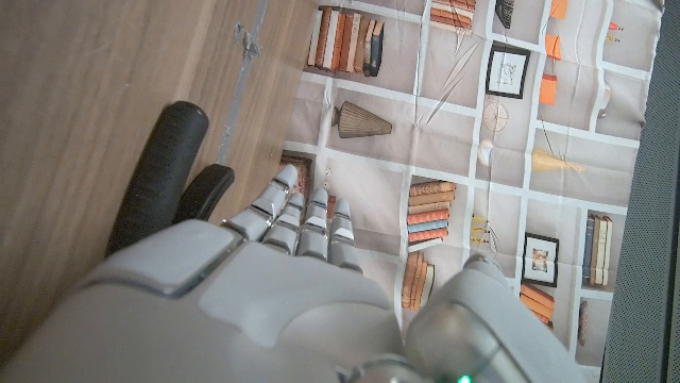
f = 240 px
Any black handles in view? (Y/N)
Y.
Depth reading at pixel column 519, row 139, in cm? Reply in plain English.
Maybe 55.2 cm.
